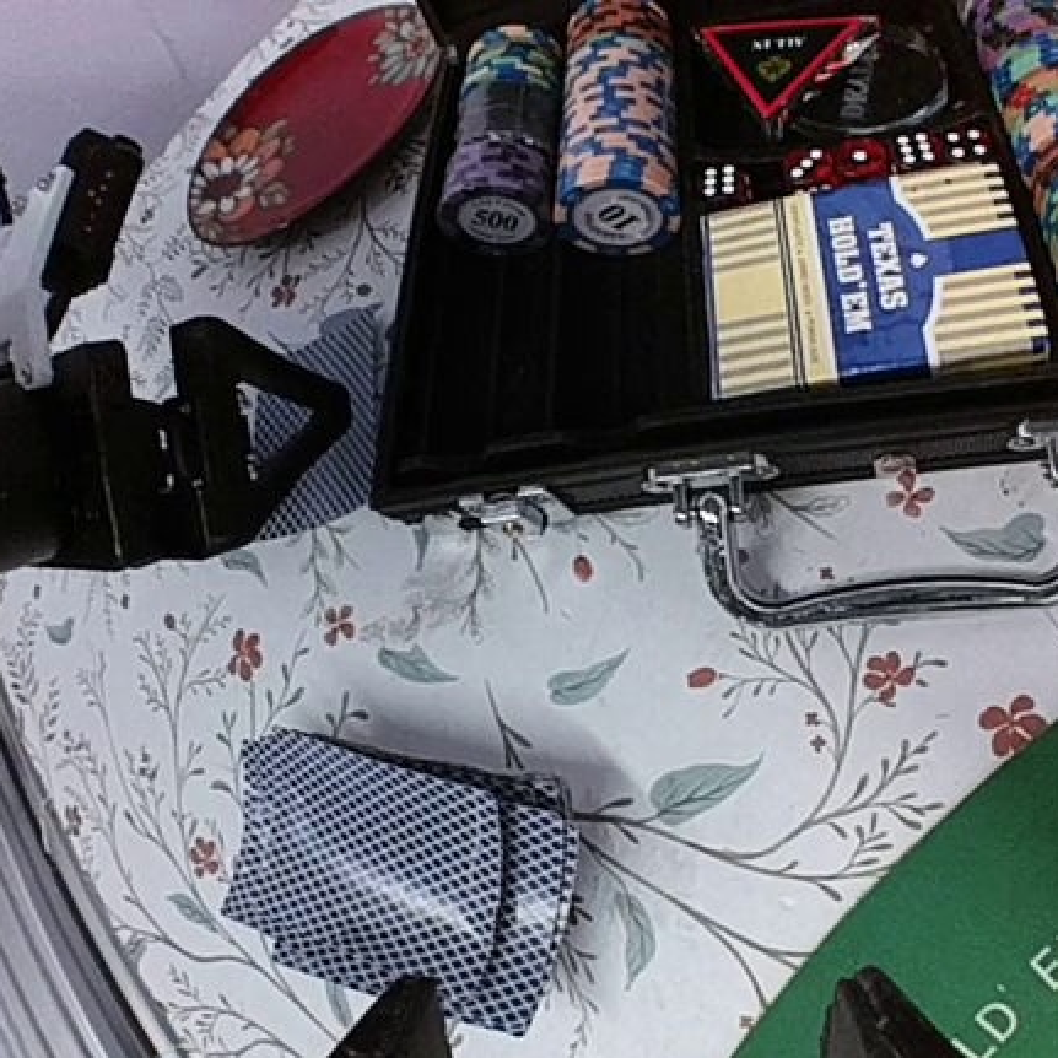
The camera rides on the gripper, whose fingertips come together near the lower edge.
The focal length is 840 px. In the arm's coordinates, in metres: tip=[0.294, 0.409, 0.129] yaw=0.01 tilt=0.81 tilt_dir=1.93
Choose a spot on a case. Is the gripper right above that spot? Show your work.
Case: at (548, 386)
Spot straight below the gripper: (795, 919)
Error right in the image ≈ -0.057 m
Error up in the image ≈ 0.150 m
Image right, in the arm's axes = (cos(yaw), sin(yaw)) = (cos(0.01), sin(0.01)) = (1.000, 0.010)
Image up, in the arm's axes = (-sin(yaw), cos(yaw)) = (-0.010, 1.000)
Move = error right × image right + error up × image up = -0.057 × (1.000, 0.010) + 0.150 × (-0.010, 1.000) = (-0.059, 0.149) m
New position = tip + move = (0.294, 0.409) + (-0.059, 0.149) = (0.235, 0.558) m
Length of the move = √((-0.059)² + 0.149²) = 0.160 m
Lined up (within 0.02 m)? 0.160 ≥ 0.02, so no
